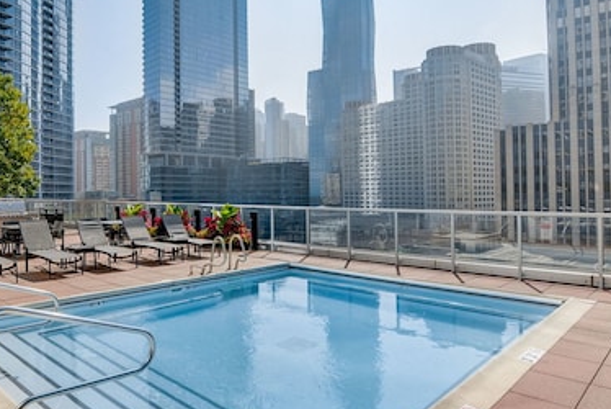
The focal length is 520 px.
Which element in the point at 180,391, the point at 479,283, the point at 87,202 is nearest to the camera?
the point at 180,391

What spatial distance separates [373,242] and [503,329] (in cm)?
405

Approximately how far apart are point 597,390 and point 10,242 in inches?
457

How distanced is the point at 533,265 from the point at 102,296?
22.0 ft

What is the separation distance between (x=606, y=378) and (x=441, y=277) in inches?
179

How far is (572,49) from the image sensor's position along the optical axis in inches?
3259

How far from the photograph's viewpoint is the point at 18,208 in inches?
557

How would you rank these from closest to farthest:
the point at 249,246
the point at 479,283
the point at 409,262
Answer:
1. the point at 479,283
2. the point at 409,262
3. the point at 249,246

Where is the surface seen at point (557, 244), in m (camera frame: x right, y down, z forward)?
(3.93, 0.61, 8.93)

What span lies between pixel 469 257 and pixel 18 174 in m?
17.3

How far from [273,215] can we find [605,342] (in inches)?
303

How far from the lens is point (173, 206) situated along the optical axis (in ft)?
43.9

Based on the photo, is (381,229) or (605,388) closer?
(605,388)

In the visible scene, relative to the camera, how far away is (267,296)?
8453mm

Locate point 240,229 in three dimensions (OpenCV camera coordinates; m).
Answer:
(-1.55, 0.59, 12.28)

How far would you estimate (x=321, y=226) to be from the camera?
11.5m

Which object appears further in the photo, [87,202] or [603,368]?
[87,202]

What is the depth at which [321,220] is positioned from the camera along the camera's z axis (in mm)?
11560

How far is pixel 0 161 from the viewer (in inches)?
732

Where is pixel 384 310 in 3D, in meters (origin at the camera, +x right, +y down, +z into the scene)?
(1.08, 1.48, 7.75)

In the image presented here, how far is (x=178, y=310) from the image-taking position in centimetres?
747

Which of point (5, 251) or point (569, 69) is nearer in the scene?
point (5, 251)

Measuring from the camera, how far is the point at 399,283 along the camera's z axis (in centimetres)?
873
